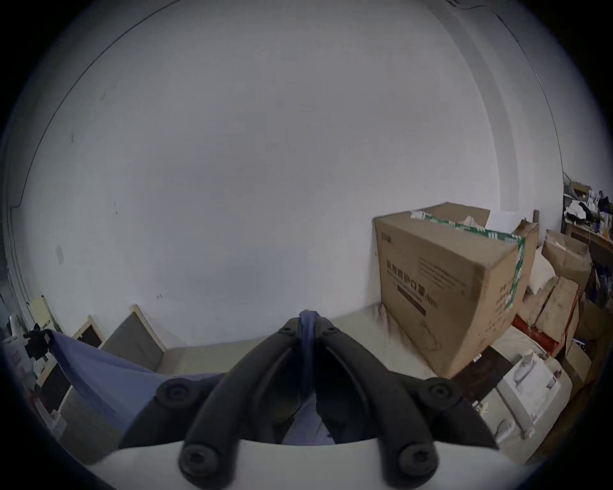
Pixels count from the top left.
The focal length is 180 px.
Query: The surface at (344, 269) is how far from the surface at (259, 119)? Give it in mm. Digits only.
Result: 818
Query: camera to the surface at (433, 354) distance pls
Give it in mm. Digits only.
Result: 497
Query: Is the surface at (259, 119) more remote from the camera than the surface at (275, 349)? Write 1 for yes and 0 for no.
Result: 1
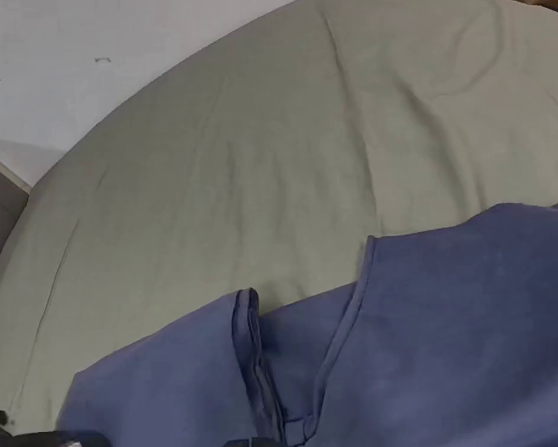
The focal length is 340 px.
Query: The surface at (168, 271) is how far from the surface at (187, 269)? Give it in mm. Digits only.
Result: 26
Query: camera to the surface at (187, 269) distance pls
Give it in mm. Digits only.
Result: 315
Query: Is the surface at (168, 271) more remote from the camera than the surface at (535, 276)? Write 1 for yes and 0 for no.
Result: 1
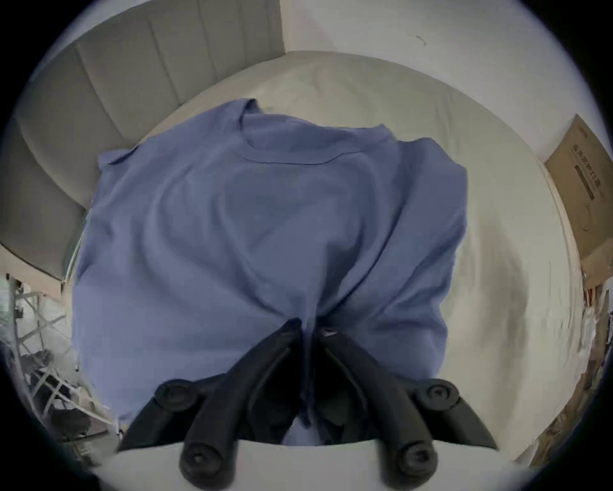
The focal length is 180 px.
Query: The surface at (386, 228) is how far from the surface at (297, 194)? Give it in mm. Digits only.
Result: 80
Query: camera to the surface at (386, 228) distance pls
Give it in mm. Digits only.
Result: 133
